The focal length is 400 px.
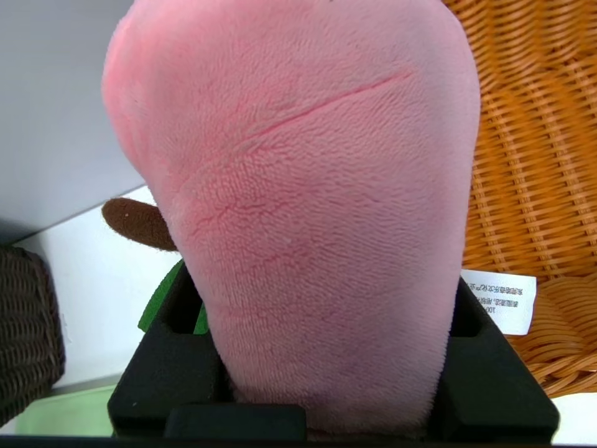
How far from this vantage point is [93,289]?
37.6 cm

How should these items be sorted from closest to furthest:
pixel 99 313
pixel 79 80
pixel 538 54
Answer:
pixel 79 80 < pixel 538 54 < pixel 99 313

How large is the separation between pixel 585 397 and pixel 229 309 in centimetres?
25.4

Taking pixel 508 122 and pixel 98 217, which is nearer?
pixel 508 122

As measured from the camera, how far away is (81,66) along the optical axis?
0.205m

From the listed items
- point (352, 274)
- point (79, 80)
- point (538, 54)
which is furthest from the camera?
point (538, 54)

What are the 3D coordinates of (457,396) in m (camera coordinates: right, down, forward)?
(0.025, 0.028, 0.066)

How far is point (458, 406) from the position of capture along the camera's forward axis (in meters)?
0.064

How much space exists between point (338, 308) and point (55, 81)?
8.67 inches

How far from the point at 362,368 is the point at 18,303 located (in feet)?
1.251

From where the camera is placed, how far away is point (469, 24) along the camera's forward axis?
21.8cm

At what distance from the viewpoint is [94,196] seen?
0.365 metres

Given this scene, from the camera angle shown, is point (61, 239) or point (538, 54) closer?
point (538, 54)

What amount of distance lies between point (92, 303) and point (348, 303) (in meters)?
0.379

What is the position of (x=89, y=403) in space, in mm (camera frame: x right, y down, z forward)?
(-194, 166, 358)

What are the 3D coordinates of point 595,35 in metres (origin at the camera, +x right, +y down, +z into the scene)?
(0.163, -0.104, 0.232)

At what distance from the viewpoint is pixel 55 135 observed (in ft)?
0.839

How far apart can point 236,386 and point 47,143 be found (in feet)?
0.861

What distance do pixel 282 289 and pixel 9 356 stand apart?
1.176 ft

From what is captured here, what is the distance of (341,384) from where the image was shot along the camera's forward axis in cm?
6.7

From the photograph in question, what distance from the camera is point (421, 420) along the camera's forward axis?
72 millimetres

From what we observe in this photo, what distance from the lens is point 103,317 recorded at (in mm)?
367

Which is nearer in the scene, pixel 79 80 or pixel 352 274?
pixel 352 274
